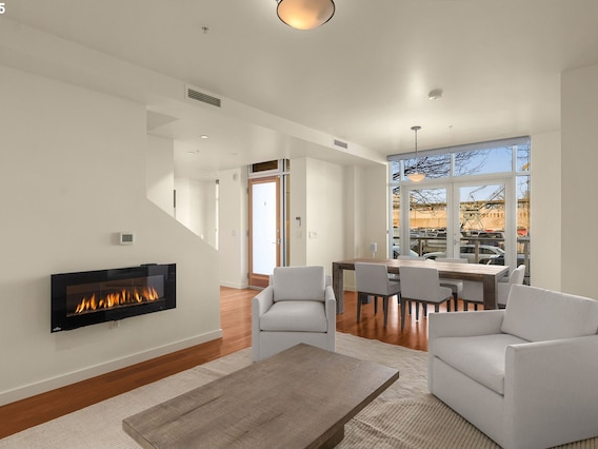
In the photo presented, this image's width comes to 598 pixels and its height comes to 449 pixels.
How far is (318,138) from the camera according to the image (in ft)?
17.2

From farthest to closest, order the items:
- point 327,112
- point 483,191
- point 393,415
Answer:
point 483,191 → point 327,112 → point 393,415

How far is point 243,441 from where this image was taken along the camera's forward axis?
4.77 feet

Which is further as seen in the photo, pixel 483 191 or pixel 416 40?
pixel 483 191

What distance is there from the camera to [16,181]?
2673 millimetres

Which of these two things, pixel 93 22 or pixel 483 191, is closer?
pixel 93 22

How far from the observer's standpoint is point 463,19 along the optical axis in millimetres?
2485

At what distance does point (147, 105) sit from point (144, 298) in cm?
192

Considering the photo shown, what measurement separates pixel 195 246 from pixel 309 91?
2.11m

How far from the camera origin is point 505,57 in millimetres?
3038

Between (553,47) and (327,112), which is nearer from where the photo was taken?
(553,47)

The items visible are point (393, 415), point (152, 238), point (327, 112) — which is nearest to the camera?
point (393, 415)

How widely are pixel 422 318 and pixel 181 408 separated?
3898 mm

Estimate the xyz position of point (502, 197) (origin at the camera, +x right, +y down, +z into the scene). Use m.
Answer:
(3.49, -0.46, 6.05)

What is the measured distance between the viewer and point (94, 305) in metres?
3.04

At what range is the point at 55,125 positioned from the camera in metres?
2.88

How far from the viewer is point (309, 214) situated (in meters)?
6.18

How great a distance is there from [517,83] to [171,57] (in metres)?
3.37

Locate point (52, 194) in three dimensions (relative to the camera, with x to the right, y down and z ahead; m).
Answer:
(-2.04, -0.25, 2.86)

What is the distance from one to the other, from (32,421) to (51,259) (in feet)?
3.88

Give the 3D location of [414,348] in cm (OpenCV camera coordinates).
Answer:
(122, 131, 373)

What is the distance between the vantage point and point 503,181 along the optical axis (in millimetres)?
6024

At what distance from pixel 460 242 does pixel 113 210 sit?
574 centimetres
